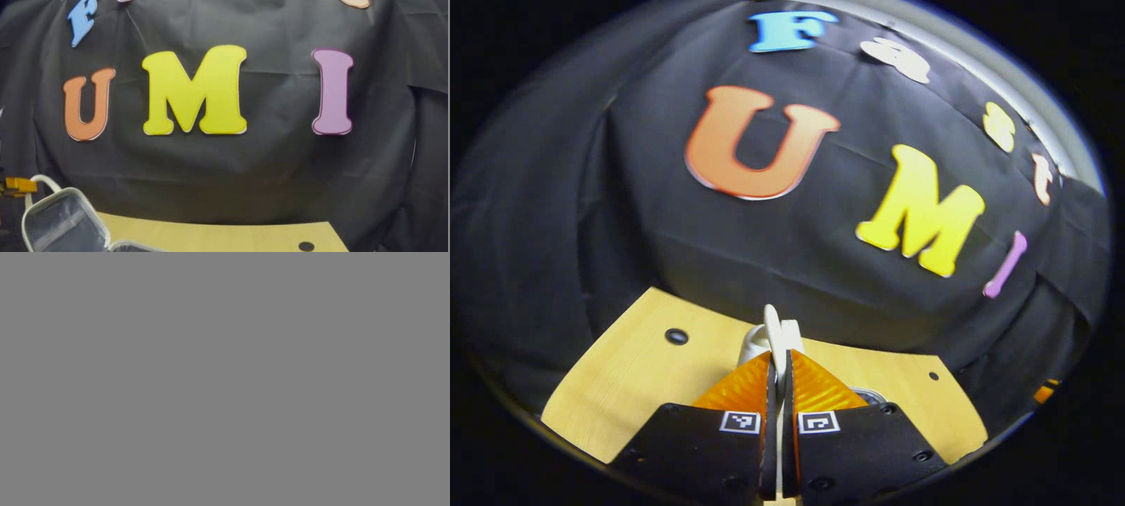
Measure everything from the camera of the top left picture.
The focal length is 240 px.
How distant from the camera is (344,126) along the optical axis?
74.5 centimetres

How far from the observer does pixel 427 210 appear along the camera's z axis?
0.647 m

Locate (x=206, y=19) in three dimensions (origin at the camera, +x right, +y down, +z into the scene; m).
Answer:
(-0.060, -0.444, 0.771)

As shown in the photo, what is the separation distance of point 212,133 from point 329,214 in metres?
0.561

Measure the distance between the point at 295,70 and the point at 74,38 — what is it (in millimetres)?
908

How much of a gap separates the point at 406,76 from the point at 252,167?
30.42 inches

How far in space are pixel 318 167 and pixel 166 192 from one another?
56.3 cm

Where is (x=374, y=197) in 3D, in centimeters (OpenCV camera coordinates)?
(60.8, 28.3, 76.4)

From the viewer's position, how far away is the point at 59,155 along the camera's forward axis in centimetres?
84.7

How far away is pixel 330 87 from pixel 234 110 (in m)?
0.339

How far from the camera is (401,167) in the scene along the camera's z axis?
75.9 centimetres

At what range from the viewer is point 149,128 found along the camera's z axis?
81.8 cm

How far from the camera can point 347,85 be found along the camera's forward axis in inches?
29.05

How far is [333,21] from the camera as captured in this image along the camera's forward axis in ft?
2.393

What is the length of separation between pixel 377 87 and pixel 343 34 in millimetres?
255

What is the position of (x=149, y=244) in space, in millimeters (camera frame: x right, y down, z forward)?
(-257, 435, 665)

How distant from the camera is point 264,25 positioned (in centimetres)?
75.3

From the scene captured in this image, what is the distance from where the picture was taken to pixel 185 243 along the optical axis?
680 millimetres
